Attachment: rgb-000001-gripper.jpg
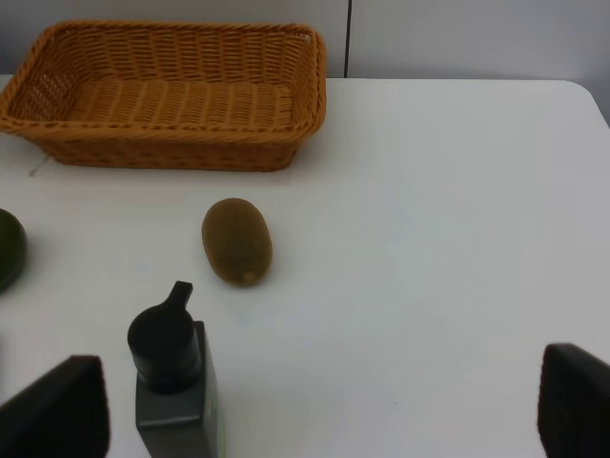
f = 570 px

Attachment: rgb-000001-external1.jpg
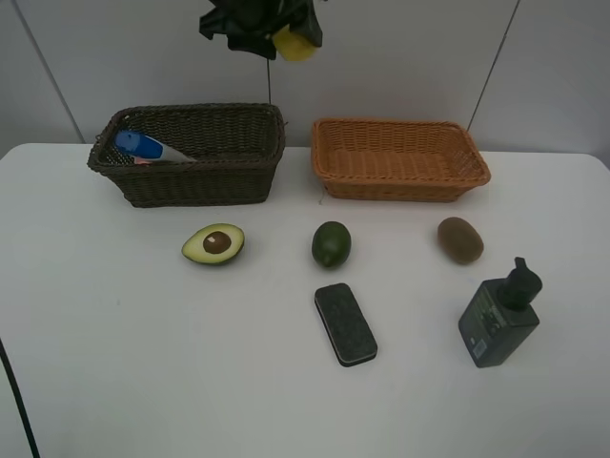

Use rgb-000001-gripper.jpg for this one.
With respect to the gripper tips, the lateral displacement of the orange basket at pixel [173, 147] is 12.1 cm to the left.
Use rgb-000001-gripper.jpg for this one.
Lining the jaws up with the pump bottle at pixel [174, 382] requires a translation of 6.6 cm to the left and 9.7 cm down.
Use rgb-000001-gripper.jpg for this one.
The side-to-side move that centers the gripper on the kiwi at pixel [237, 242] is 5.5 cm to the left.
